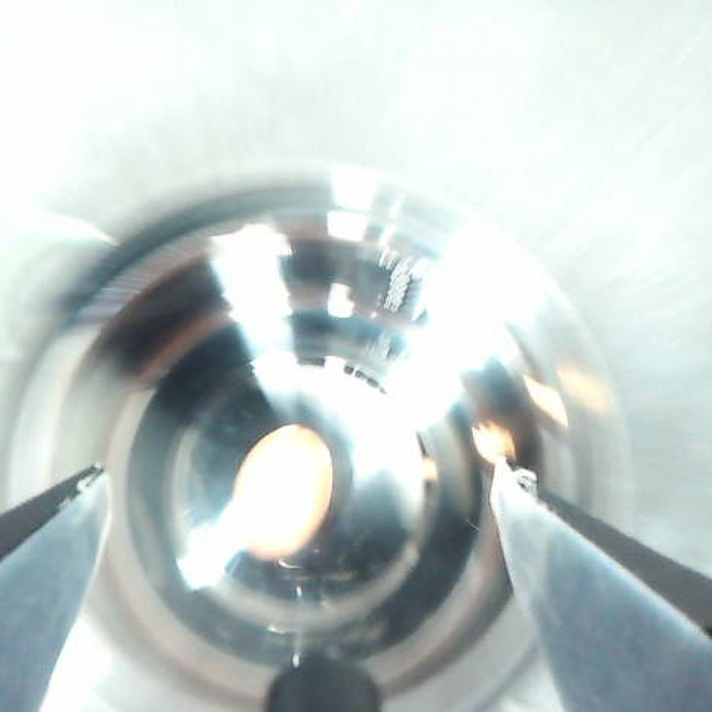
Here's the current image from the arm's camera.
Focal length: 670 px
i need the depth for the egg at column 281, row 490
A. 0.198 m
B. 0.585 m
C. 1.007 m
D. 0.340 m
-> D.
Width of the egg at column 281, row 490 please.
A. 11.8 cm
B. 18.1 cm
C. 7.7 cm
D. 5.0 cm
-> D.
